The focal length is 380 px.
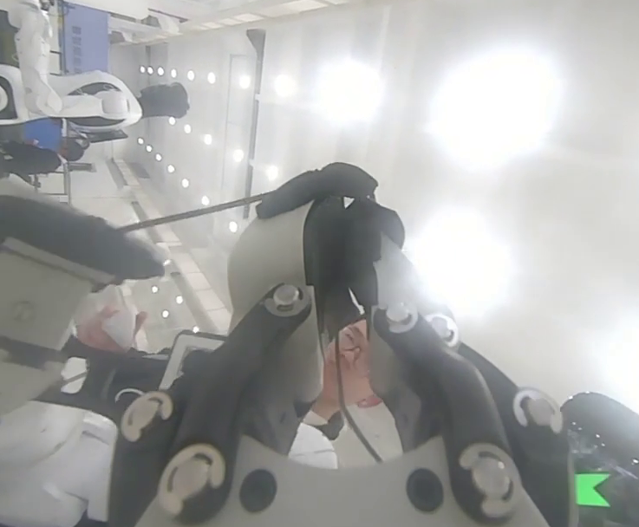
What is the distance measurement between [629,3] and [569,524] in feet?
14.694

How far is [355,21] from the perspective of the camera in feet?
17.007

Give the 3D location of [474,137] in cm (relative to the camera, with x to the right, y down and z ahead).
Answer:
(175.2, -143.4, 401.6)

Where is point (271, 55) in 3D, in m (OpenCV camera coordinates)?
(-0.779, -3.570, 6.197)

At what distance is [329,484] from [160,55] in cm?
783.5

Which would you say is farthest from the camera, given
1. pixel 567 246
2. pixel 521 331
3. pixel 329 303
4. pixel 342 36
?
pixel 342 36

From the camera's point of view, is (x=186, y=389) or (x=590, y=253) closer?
(x=186, y=389)

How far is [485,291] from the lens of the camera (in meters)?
4.171

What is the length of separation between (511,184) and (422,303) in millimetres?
4280

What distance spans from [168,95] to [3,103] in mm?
686

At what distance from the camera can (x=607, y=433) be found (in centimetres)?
50.5

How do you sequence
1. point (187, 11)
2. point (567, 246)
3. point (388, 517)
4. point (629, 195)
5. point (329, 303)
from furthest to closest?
1. point (187, 11)
2. point (567, 246)
3. point (629, 195)
4. point (329, 303)
5. point (388, 517)

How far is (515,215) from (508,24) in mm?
2010

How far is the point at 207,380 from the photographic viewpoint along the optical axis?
0.080m

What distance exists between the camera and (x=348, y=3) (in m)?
5.229

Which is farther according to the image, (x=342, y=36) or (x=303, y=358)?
(x=342, y=36)

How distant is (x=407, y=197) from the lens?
4776 millimetres

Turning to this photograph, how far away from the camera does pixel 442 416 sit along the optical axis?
7.4 cm

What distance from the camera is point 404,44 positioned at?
15.031 ft

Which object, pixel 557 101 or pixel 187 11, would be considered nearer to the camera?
pixel 557 101

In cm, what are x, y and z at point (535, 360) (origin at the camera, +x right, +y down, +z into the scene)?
(220.1, 93.5, 387.2)

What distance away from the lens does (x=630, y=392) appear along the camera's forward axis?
329.9cm

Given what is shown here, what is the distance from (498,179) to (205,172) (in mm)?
5154
